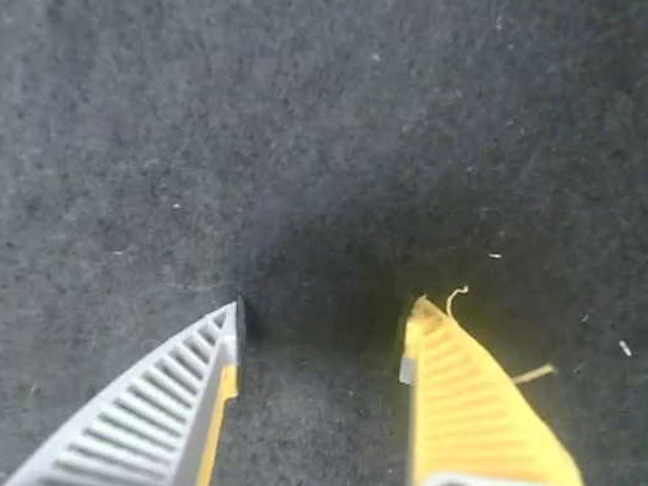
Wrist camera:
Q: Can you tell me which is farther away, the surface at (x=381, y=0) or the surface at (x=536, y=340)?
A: surface at (x=536, y=340)
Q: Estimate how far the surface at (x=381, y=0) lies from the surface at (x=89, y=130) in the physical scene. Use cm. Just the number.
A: 5.7
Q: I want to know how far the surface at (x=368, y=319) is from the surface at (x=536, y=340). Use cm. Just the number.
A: 3.8
